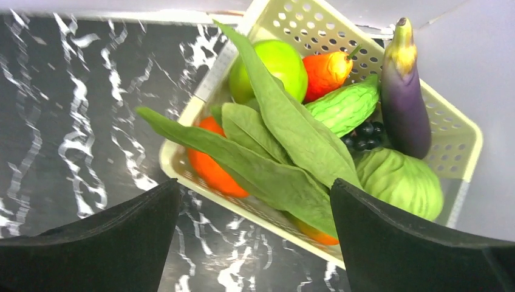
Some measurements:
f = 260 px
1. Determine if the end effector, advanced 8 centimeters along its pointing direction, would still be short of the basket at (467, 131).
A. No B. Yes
B.
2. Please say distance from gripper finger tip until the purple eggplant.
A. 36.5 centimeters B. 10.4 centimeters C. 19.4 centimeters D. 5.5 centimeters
C.
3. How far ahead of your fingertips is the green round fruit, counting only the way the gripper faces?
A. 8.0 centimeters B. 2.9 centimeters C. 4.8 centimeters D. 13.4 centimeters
D.
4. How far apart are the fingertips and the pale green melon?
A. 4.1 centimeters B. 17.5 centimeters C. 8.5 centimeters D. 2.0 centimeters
B.
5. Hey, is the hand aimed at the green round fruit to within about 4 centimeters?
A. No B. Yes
B.
